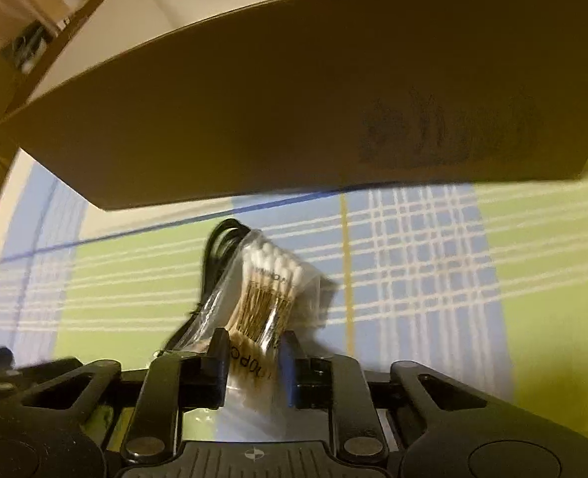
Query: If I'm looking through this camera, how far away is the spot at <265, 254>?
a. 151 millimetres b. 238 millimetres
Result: a.
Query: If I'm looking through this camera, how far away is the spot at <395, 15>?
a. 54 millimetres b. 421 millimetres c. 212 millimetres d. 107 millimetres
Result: d.
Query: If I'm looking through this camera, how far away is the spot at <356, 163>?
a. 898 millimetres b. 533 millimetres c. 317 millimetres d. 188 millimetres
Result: d.
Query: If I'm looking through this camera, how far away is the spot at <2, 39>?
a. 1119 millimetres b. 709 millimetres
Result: a.
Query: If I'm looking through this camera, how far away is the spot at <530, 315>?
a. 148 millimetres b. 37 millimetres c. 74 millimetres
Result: a.
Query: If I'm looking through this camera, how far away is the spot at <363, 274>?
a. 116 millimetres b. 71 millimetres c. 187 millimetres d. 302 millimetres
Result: c.
